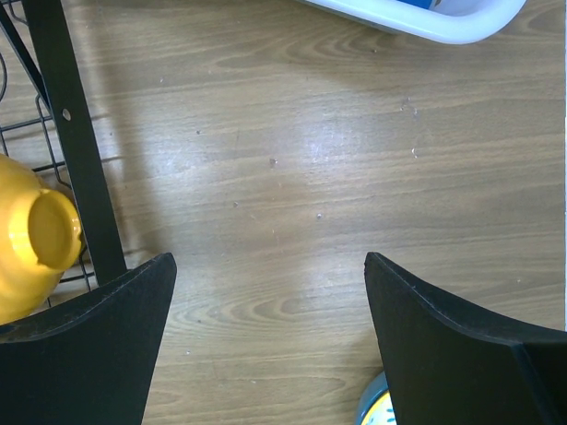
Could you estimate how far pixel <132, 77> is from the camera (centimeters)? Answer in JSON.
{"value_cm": 29.7}

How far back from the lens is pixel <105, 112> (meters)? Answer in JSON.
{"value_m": 0.301}

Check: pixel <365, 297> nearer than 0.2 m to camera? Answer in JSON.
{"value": false}

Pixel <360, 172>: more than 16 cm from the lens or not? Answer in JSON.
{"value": true}

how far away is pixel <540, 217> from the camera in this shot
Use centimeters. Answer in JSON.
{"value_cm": 30.5}

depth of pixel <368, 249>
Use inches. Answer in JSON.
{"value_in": 12.2}

